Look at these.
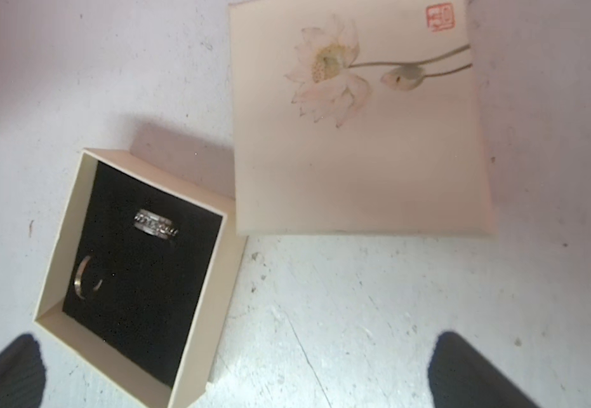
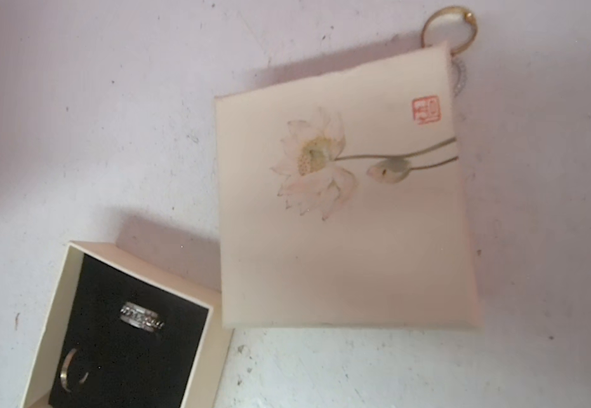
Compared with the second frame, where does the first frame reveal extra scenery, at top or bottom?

bottom

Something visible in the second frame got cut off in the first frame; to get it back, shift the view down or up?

up

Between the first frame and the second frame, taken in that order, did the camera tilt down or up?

up

